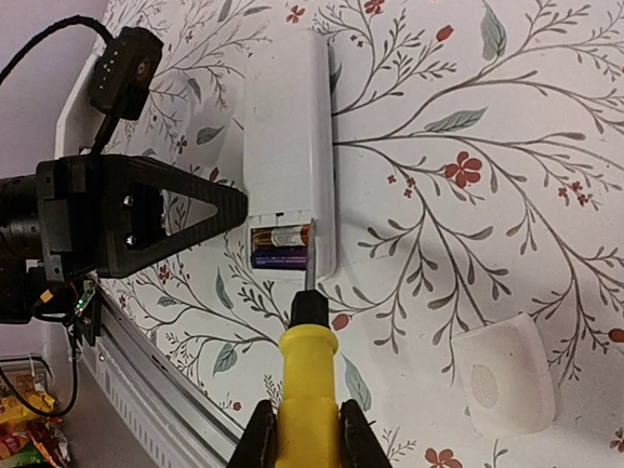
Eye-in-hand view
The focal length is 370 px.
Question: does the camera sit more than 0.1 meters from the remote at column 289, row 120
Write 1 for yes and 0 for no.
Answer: 1

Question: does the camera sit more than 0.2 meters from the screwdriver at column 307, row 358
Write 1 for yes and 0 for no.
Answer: 0

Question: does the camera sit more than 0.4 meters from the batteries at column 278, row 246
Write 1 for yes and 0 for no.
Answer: 0

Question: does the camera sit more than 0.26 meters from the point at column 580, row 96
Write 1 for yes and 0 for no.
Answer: 0

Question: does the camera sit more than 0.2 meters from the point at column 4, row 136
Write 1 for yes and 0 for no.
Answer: 1

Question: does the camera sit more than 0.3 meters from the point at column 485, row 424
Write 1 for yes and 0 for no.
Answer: 0

